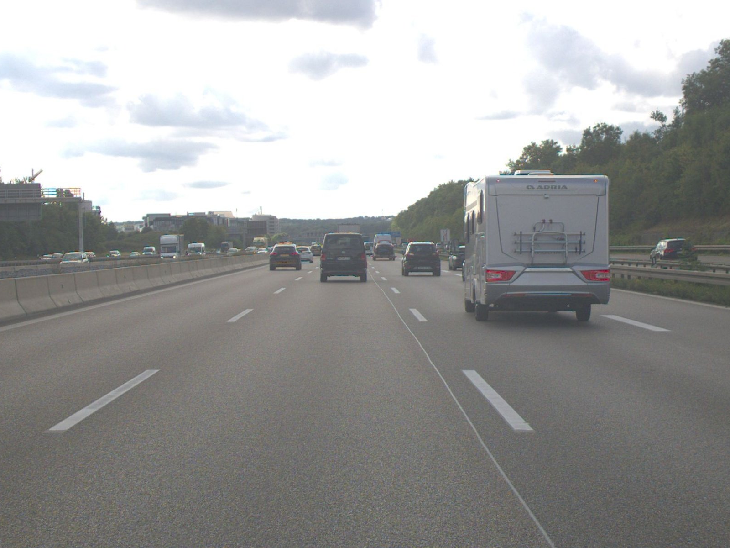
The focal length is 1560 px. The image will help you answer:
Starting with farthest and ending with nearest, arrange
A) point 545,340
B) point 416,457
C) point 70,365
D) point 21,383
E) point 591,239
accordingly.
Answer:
point 591,239, point 545,340, point 70,365, point 21,383, point 416,457

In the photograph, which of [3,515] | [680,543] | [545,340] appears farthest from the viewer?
[545,340]

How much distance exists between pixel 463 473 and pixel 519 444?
1.68 metres

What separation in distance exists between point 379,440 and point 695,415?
127 inches

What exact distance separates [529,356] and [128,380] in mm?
5855

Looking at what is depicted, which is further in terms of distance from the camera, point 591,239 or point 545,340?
point 591,239

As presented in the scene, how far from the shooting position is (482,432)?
40.8ft

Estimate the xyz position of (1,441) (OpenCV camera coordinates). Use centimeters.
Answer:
(-275, 126, 1182)

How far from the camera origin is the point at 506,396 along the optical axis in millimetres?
15321

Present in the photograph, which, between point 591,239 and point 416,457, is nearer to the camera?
point 416,457

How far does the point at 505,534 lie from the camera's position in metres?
8.10

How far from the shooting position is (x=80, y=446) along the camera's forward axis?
456 inches

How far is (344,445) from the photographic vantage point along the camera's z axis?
11712 millimetres

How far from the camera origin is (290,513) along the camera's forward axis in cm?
865

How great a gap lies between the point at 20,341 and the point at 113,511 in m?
15.2

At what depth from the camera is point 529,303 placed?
27525mm

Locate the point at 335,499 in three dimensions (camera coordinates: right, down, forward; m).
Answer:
(-0.17, 1.33, 9.27)

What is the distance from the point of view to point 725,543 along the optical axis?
785cm

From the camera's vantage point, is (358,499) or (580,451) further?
(580,451)

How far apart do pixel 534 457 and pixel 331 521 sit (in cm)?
288

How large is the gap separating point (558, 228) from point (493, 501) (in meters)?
18.3

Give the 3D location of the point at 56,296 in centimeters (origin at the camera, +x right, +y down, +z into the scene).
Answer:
(-700, 51, 3550)

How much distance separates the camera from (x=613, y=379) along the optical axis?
1717 centimetres
